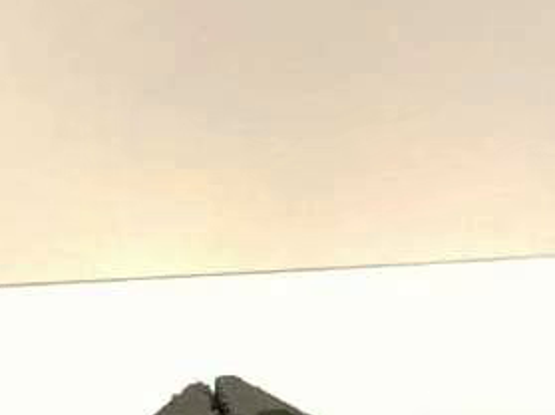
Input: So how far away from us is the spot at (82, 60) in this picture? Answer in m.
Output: 0.639 m
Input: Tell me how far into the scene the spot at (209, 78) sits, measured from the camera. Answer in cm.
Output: 68.0 cm
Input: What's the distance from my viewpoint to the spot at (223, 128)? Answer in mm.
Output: 707 mm
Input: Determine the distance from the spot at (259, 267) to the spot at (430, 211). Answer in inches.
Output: 6.5 in
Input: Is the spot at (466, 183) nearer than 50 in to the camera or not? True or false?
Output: true
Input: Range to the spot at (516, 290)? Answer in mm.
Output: 833 mm
